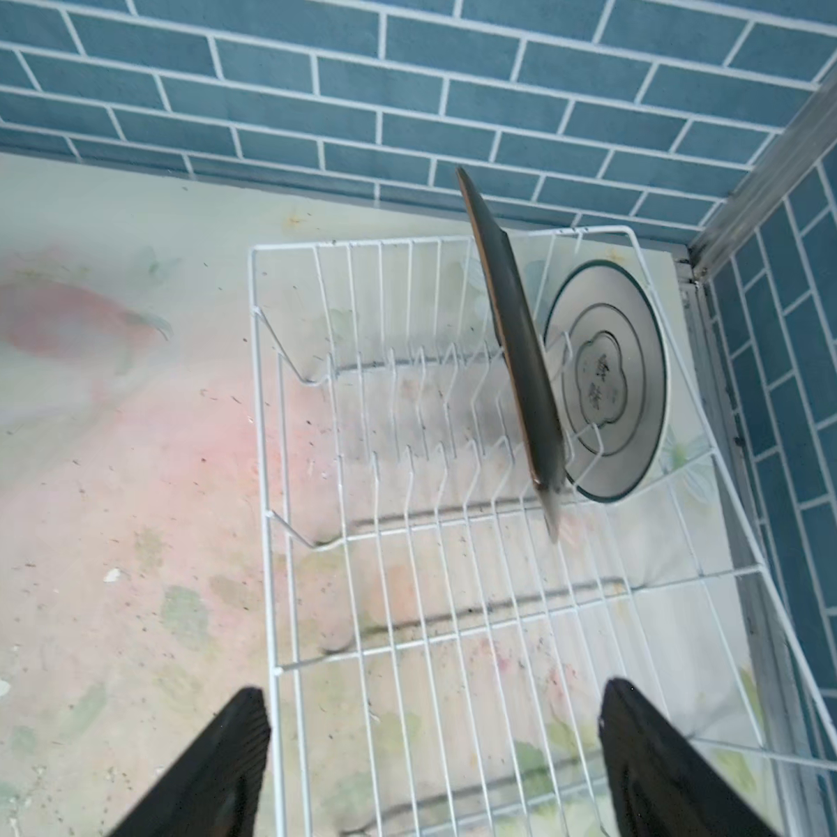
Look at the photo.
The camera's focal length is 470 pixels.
- With x growing to the right, is centre_x minus the round plate at (613,381)'s x less than zero?
- Yes
- With the least rotation, the arm should get the round plate at (613,381) off the edge of the image. Should the camera yaw right or left?
- Left
